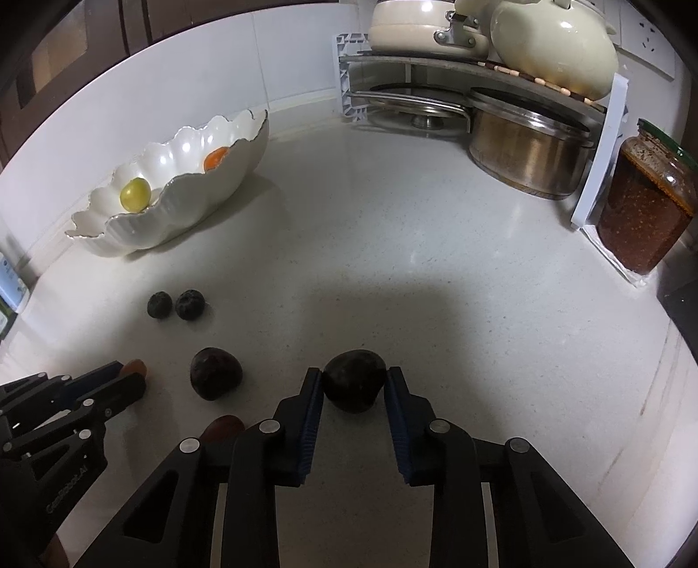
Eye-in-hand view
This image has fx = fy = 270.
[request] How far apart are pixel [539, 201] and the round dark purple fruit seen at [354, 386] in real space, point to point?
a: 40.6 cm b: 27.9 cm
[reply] b
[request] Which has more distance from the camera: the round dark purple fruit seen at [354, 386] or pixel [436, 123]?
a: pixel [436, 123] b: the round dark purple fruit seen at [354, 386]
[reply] a
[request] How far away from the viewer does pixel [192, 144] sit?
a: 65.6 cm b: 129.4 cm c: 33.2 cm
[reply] c
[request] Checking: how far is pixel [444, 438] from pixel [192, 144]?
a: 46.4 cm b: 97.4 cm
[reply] a
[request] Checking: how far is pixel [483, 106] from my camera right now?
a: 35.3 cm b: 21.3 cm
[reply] b
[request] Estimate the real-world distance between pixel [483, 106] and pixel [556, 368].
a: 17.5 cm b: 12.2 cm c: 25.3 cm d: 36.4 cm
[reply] c
